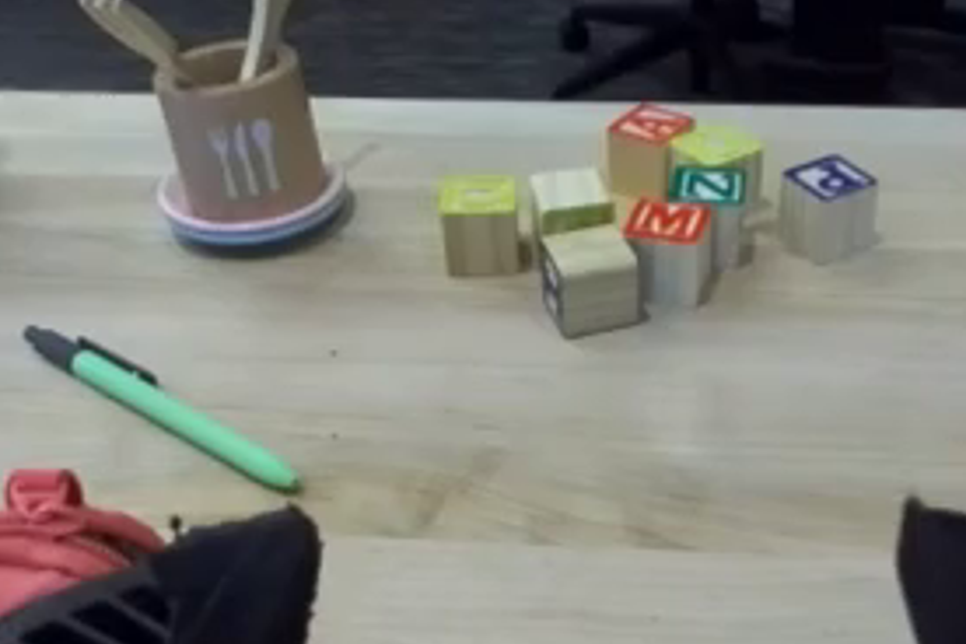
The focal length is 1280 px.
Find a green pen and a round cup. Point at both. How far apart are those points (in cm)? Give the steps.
Green pen: pixel (89, 362), depth ≈ 46.7 cm
Round cup: pixel (246, 141), depth ≈ 51.1 cm
Gap across the image ≈ 10.1 cm
Depth gap = 51.1 - 46.7 = 4.4 cm
Distance = √(gap across the image² + depth gap²) = √(10.1² + 4.4²) = 11.0 cm
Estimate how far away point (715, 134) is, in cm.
55.0
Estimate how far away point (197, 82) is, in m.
0.52
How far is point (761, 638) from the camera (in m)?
0.37
